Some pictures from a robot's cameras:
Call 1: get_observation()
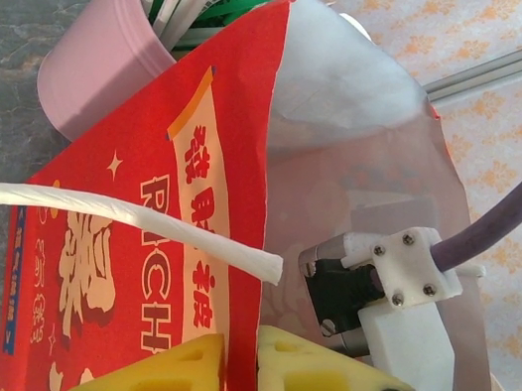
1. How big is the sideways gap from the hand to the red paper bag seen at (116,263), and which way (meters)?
0.050 metres to the left
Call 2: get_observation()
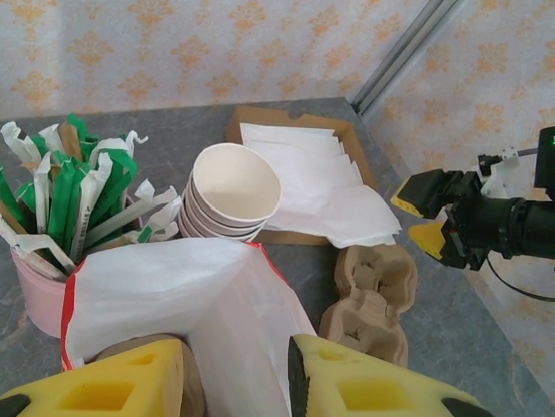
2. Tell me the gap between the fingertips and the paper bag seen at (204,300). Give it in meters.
0.214 metres
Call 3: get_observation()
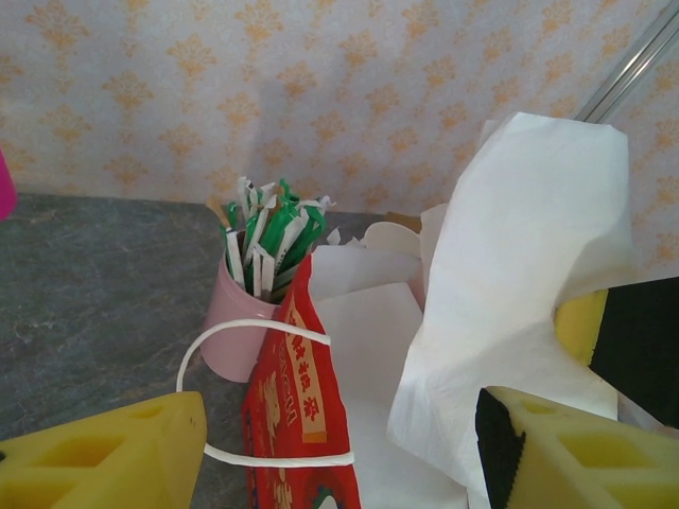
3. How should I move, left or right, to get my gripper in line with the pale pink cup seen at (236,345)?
left
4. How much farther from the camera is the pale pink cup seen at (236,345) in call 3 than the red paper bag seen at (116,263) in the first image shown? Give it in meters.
0.289 metres
